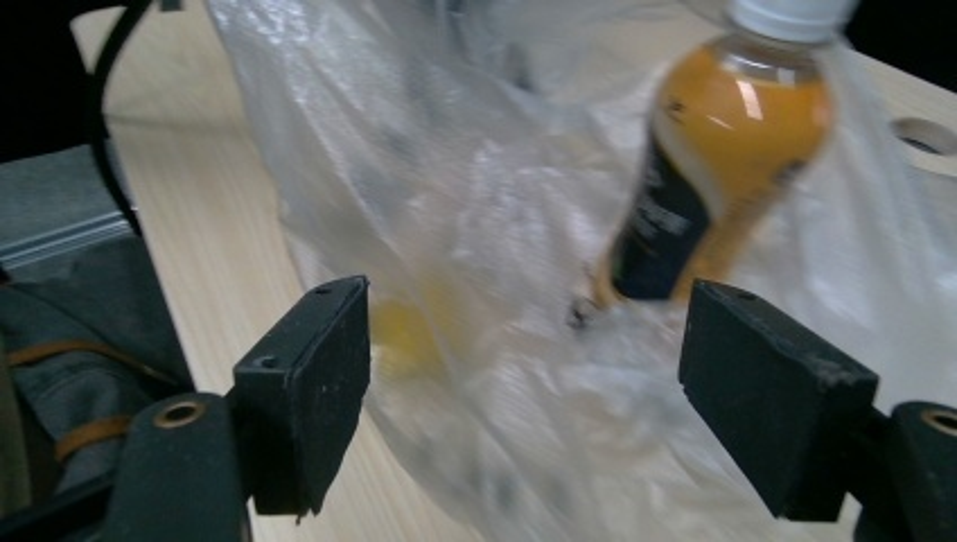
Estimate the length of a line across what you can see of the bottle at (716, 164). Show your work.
Actual span ≈ 5.0 cm
Edge pixels: (651, 138), (785, 192)
Span in pixels = √((785 - 651)² + (192 - 138)²) = 144 px
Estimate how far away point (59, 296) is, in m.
0.367
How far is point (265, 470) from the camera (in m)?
0.068
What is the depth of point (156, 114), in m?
0.368
